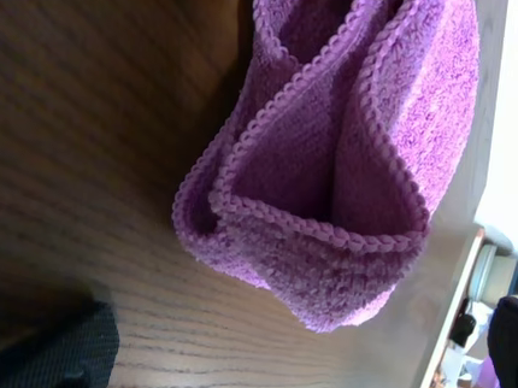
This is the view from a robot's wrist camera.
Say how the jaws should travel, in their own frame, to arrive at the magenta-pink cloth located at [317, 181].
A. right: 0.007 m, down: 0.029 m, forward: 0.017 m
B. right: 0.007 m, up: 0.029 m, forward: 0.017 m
B.
